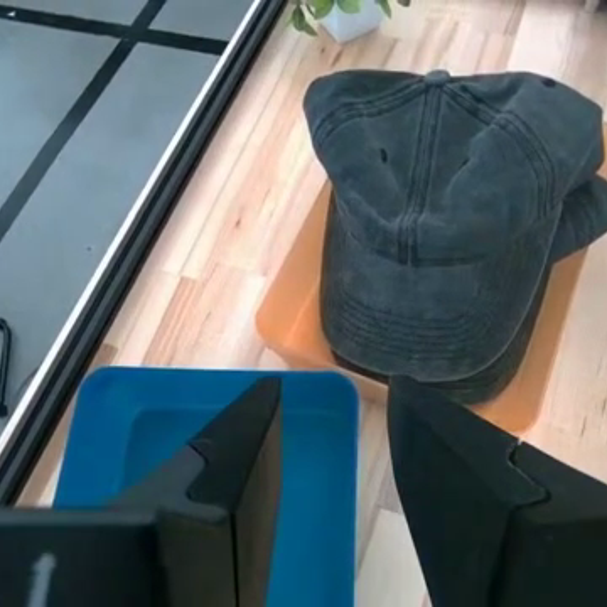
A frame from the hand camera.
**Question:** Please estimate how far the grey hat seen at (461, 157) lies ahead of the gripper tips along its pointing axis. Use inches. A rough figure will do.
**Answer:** roughly 10 in

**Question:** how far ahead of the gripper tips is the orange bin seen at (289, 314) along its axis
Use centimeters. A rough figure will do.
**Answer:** roughly 27 cm

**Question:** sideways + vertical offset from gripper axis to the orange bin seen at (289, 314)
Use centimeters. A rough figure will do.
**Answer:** left: 1 cm, down: 8 cm

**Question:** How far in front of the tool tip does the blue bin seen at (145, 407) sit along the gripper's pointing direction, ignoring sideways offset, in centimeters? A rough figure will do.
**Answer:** roughly 27 cm

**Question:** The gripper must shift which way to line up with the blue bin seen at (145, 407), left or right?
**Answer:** left

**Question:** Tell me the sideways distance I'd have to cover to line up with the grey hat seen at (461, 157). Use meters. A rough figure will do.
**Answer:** right: 0.10 m

